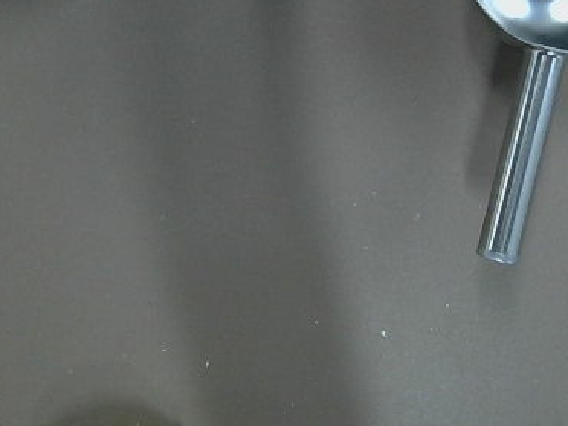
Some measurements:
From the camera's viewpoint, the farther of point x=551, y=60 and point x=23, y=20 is point x=23, y=20.
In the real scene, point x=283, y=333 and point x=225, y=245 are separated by 58mm, point to point.
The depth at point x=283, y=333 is 391mm.
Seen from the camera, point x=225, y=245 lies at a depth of 389mm.
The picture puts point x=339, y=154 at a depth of 371mm.
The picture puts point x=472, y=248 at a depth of 367mm.
